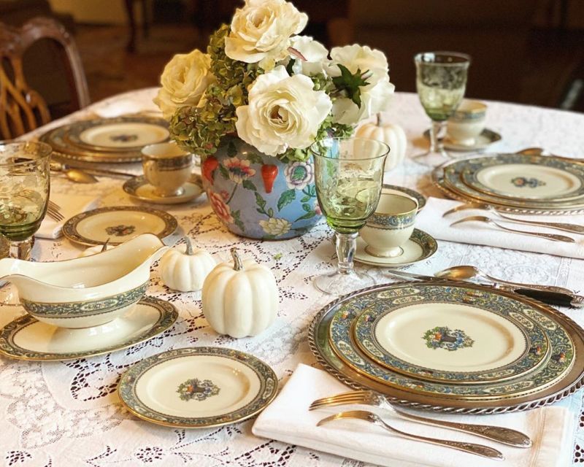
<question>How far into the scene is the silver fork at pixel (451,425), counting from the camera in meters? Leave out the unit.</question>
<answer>1.14</answer>
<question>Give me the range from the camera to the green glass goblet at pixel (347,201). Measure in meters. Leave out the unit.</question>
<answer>1.39</answer>
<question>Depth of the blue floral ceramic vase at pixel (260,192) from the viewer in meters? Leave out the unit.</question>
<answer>1.52</answer>
